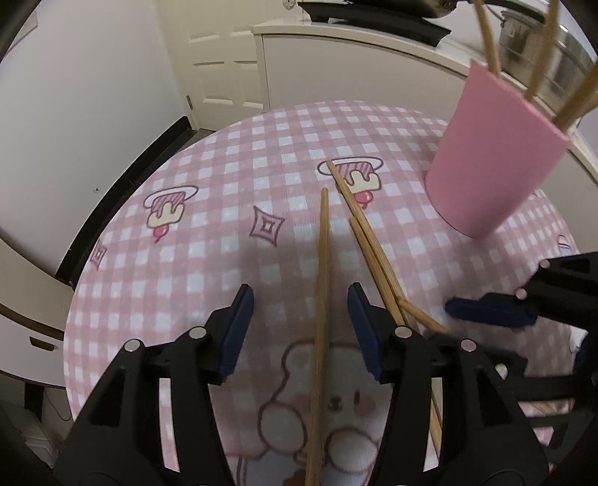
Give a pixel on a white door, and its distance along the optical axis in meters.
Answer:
(220, 55), 0.855 meters

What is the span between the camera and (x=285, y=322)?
11.9 centimetres

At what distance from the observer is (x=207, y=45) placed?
81.6 centimetres

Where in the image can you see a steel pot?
(523, 34)

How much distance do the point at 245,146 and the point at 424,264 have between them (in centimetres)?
17.4

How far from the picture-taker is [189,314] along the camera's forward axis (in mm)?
121

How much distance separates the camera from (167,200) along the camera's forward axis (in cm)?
16.7

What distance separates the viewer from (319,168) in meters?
0.178

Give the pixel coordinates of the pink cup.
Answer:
[496, 157]

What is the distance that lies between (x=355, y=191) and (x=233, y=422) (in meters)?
0.170

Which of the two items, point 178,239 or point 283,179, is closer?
point 178,239

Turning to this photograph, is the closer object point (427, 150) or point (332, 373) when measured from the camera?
point (332, 373)

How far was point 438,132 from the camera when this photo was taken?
0.684 feet

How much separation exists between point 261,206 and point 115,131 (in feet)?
4.504

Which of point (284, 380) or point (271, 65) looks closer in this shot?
point (284, 380)

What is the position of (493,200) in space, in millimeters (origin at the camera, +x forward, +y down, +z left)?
(109, -19, -122)

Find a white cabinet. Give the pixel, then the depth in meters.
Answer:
(354,74), 0.324 meters

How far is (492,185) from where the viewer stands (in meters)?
0.103

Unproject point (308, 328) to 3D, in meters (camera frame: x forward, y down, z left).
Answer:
(0.117, 0.053, -0.004)

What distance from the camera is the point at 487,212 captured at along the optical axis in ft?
0.388

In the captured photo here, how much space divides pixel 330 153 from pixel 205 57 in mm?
1226
